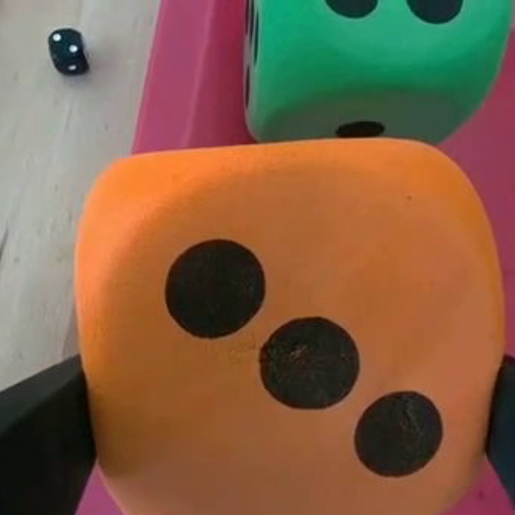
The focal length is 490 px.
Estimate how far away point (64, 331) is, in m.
0.204
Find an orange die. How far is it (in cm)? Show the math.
Location: (287, 334)
Endpoints: (82, 356), (504, 335)
Apparent span = √((504 − 82)² + (356 − 335)²) = 423 px
Real span ≈ 7.5 cm
Depth = focal length × real span / apparent span = 490 × 7.5 / 423 = 8.7 cm
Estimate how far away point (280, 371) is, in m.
0.086
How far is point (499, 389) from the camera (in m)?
0.092
